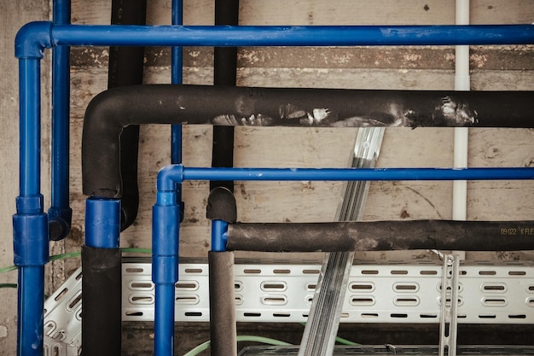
Before I do anything, I need to know how wide the blue pipe elbow located at (33, 39) is. [meters]
0.07

Compared to 0.02 meters, is the blue pvc pipe located at (29, 126) wider?
yes

To pick up the blue pipe joint located at (165, 238), how wide is it across (meters)?
0.05

How long is the blue pipe joint located at (165, 238), as best you can tell (meters)?
0.18

The blue pipe elbow located at (33, 39) is how far from the horizontal blue pipe located at (267, 35) (meters)?
0.43

